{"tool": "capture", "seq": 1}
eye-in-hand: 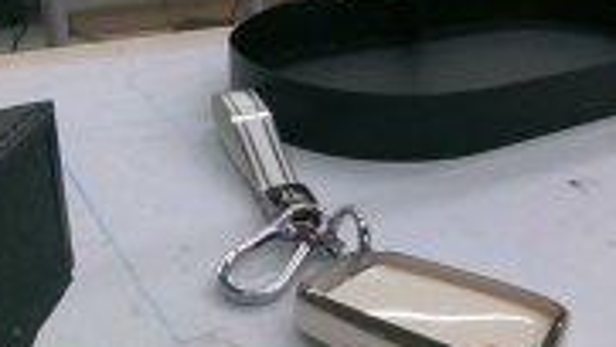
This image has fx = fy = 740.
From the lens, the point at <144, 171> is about 29.4 centimetres away.
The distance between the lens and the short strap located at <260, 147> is 28.4 centimetres.
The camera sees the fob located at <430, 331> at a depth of 19.0 centimetres.
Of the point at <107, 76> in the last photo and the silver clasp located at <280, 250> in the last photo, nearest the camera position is the silver clasp located at <280, 250> in the last photo.
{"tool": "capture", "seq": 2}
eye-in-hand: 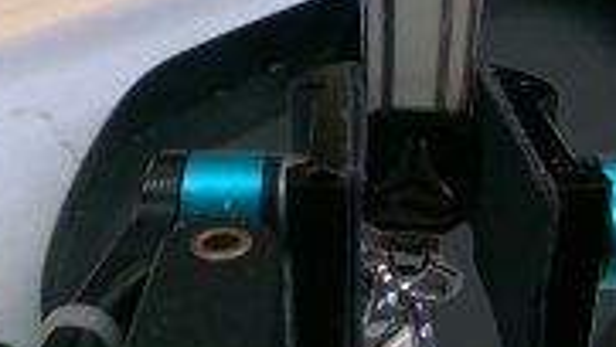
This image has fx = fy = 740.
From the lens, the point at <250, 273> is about 6.6 centimetres away.
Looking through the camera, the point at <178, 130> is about 24.3 centimetres away.
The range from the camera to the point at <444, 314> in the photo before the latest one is 19.7 centimetres.
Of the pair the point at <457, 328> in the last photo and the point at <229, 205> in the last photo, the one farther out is the point at <457, 328> in the last photo.
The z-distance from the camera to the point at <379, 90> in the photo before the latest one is 38.0 centimetres.
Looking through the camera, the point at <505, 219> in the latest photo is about 8.4 centimetres away.
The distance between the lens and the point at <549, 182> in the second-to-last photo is 29.2 centimetres.
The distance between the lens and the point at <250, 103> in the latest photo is 25.6 centimetres.
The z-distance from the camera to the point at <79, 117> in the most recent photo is 24.2 centimetres.
